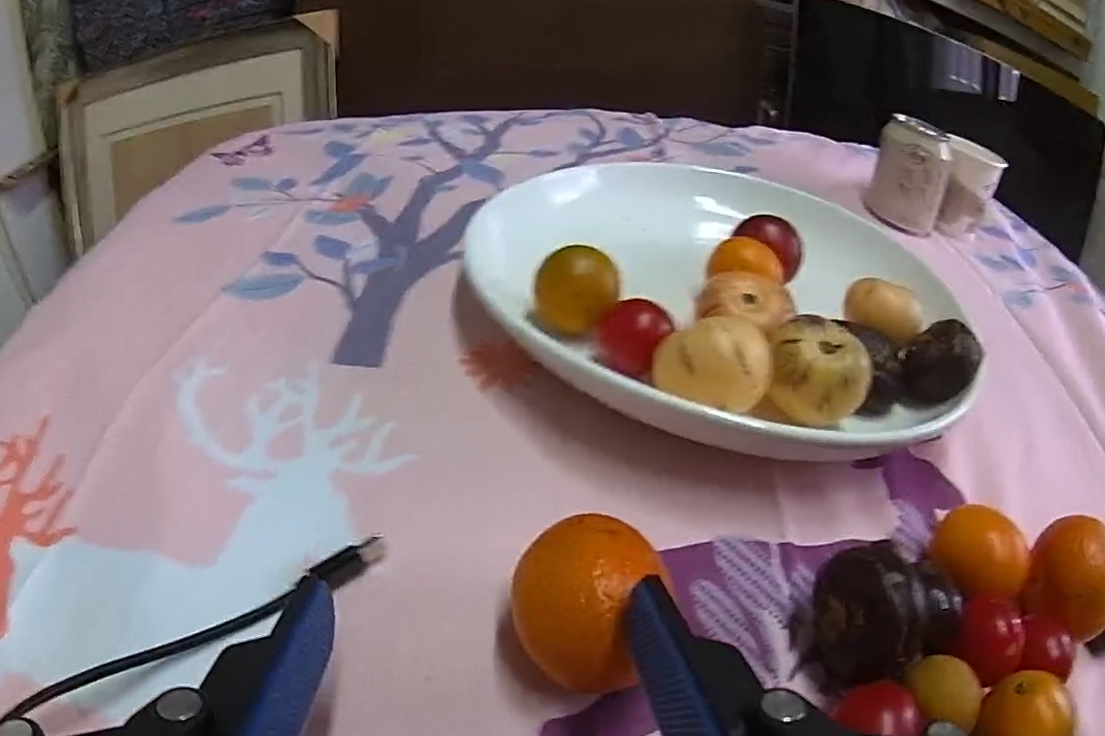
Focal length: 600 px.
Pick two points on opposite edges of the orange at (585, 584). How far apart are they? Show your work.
Real size ≈ 4.1 cm
Edges: (560, 684), (603, 516)
Size in pixels = √((603 − 560)² + (684 − 516)²) = 173 px
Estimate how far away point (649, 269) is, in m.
0.294
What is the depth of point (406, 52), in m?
0.929
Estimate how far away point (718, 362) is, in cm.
17.7
